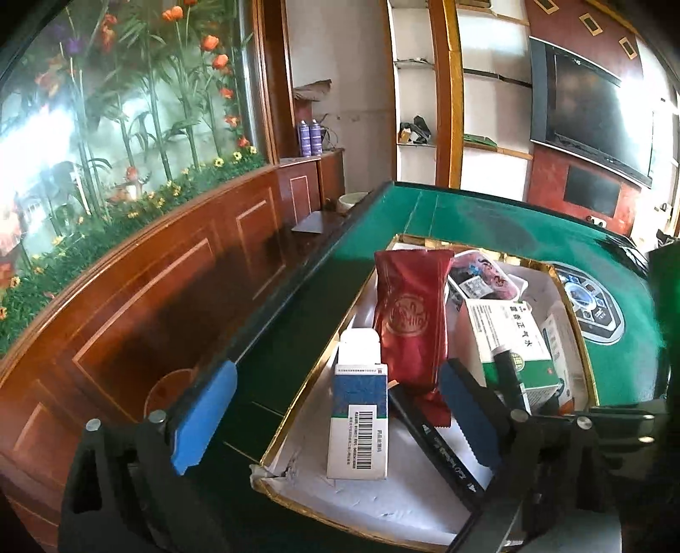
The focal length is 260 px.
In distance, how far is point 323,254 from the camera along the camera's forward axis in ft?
1.22

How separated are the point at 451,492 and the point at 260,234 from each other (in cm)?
127.7

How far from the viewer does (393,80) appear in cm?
107.0

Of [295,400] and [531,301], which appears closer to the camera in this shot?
[295,400]

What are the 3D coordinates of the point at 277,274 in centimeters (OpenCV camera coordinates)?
(-34.0, -6.4, 143.3)

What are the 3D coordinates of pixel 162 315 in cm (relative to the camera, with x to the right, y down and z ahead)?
(-61.2, 10.4, 75.6)

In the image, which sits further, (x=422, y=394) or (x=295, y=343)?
(x=295, y=343)

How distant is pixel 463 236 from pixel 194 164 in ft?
3.26

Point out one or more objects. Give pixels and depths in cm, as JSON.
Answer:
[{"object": "gold-rimmed white box", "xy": [298, 409], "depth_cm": 15.7}, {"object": "red pouch", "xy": [410, 323], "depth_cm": 20.8}, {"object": "green table", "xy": [489, 221], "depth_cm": 47.6}, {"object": "wooden cabinet wall", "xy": [149, 277], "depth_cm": 68.6}]

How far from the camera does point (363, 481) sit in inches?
5.48

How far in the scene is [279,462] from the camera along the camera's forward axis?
0.450ft

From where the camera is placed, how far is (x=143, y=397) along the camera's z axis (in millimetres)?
675

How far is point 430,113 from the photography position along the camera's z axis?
48.84 inches

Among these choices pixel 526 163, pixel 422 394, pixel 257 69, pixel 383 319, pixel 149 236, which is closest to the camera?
pixel 422 394

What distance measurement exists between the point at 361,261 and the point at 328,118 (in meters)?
1.60

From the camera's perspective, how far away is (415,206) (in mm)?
547

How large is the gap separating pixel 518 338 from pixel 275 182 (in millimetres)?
1322

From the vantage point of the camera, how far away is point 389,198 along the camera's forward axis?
0.59m
